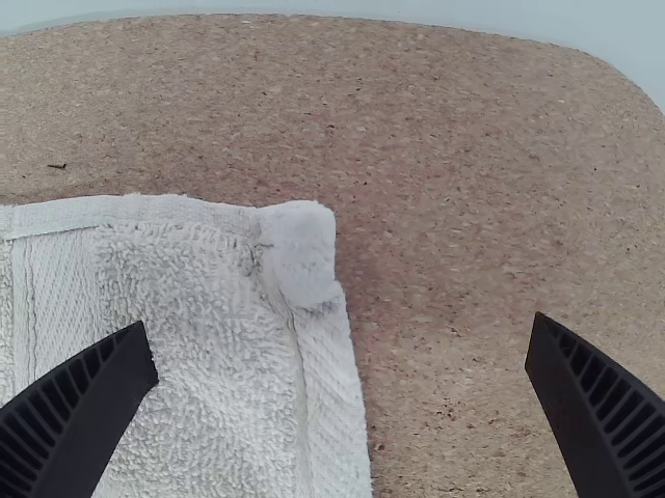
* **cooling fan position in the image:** can't see any cooling fan
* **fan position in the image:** can't see any fan
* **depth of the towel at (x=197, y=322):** 12.5 cm
